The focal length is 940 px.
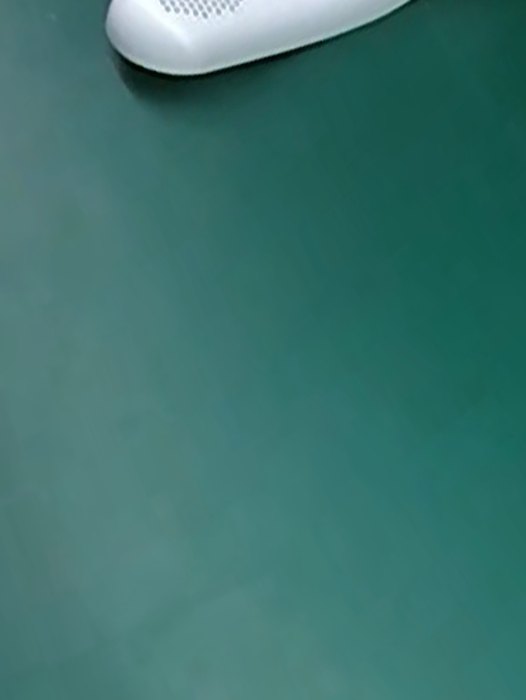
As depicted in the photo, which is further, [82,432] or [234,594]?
[234,594]

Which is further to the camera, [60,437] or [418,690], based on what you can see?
[418,690]

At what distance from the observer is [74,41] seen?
36.1cm

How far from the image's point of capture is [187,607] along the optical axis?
0.44 meters

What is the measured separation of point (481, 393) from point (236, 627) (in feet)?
0.52

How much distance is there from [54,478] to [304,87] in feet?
0.63

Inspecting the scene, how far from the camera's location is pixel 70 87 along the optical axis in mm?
348

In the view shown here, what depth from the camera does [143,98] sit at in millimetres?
356

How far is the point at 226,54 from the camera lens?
348mm

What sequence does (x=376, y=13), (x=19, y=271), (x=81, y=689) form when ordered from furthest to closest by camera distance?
1. (x=81, y=689)
2. (x=376, y=13)
3. (x=19, y=271)

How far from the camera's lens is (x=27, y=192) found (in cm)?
34.1

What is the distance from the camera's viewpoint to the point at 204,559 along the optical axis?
437mm

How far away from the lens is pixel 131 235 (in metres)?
0.37

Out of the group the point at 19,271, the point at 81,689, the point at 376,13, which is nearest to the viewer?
the point at 19,271

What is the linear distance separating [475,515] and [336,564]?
0.07 m

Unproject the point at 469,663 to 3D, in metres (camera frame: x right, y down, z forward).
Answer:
(0.099, 0.149, 0.450)

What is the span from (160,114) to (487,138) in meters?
0.14

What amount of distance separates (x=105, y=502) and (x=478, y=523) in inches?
6.97

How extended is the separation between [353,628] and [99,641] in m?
0.12

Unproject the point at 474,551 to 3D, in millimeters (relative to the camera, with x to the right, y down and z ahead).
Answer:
(102, 97, 452)

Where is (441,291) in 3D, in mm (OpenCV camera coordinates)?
(82, -27, 429)

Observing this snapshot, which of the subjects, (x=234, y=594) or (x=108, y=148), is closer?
(x=108, y=148)

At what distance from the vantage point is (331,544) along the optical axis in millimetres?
450
